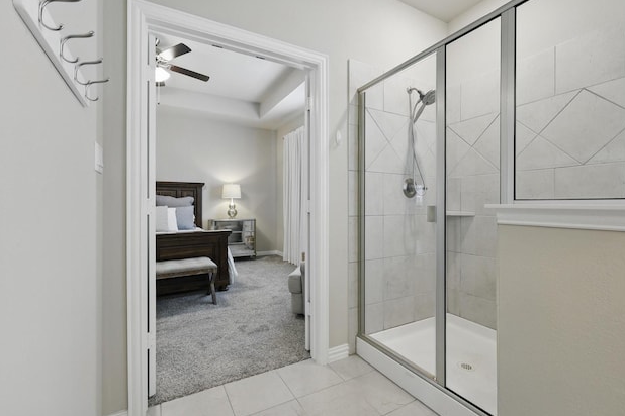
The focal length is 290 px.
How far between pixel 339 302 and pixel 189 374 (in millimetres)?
1117

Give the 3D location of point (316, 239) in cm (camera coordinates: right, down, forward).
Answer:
(2, 23, 206)

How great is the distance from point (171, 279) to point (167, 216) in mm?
1091

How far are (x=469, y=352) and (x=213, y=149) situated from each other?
532 centimetres

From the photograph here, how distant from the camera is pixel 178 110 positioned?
16.7 feet

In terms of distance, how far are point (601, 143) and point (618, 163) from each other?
15 cm

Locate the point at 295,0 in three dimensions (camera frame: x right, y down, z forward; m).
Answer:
(-0.11, -1.41, 1.95)

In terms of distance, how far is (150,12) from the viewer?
152cm

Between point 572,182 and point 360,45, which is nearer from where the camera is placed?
point 572,182

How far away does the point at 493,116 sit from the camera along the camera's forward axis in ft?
7.02

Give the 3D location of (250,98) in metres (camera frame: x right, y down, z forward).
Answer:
(-1.14, -2.01, 5.29)

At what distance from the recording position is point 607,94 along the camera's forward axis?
5.31 ft

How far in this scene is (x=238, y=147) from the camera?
6037mm

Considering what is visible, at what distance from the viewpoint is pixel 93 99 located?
1163 mm

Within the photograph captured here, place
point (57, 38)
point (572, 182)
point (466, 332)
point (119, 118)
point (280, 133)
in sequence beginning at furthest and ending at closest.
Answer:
point (280, 133)
point (466, 332)
point (572, 182)
point (119, 118)
point (57, 38)

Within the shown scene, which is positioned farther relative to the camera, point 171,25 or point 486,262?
point 486,262

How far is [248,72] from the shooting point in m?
4.11

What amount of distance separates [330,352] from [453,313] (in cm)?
89

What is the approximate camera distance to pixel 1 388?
468 mm

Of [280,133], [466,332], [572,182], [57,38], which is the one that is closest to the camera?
[57,38]

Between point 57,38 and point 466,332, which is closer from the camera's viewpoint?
point 57,38

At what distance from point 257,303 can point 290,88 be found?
3013 millimetres

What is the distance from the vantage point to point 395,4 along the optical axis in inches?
94.4
